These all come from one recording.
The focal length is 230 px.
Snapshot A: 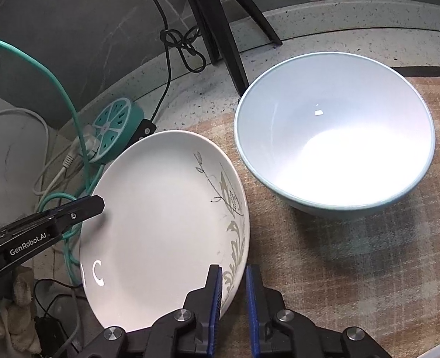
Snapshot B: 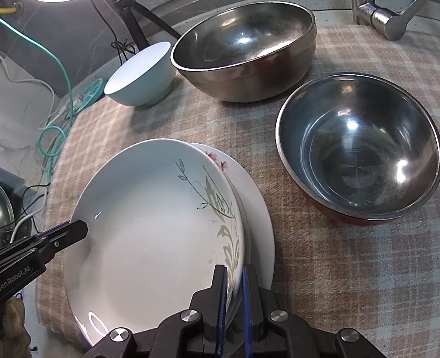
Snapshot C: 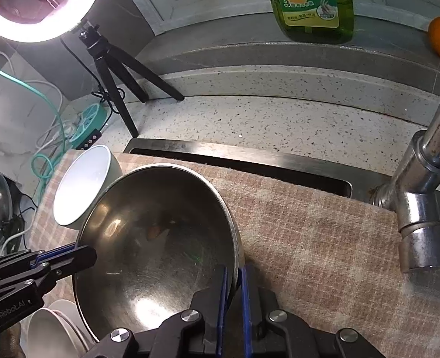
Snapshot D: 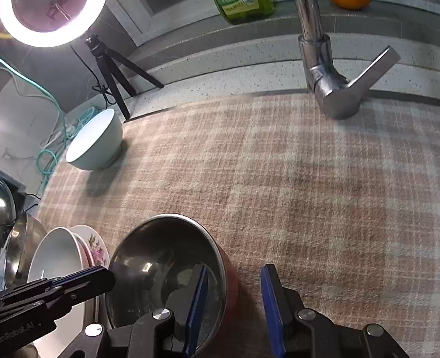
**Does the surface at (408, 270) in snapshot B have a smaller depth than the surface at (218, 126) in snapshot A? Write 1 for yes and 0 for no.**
1

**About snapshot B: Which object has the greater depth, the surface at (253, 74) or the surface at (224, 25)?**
surface at (224, 25)

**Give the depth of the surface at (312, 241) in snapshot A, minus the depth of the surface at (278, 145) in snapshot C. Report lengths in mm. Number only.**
-131

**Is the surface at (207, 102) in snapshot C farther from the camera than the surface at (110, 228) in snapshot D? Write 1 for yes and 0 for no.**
1

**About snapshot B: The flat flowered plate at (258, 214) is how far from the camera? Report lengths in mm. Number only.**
149

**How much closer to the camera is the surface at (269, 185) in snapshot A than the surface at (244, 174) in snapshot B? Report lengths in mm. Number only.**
69

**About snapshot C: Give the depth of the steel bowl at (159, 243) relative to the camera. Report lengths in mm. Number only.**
174

